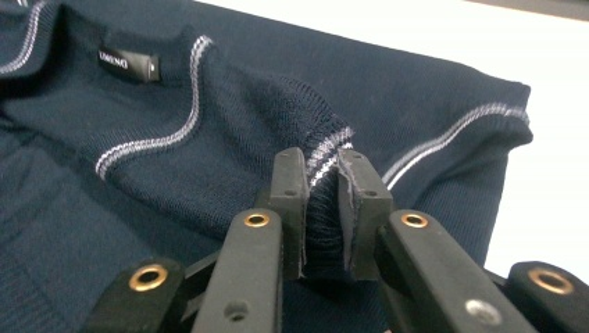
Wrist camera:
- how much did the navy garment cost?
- I can't tell its price from the photo.
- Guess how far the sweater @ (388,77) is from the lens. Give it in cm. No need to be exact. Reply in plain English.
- The sweater @ (388,77) lies at roughly 23 cm from the camera.
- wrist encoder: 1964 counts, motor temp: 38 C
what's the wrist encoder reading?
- 1964 counts
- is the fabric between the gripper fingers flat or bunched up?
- bunched up
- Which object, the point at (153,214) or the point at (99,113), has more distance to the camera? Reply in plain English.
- Of the point at (153,214) and the point at (99,113), the one sitting further away is the point at (99,113).
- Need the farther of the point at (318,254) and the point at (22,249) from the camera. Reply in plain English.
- Between the point at (318,254) and the point at (22,249), the one lying at greater depth is the point at (22,249).
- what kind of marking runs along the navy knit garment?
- thin white stripes
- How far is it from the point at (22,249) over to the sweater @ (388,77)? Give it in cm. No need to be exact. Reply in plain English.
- The segment joining the point at (22,249) and the sweater @ (388,77) has a length of 25 cm.
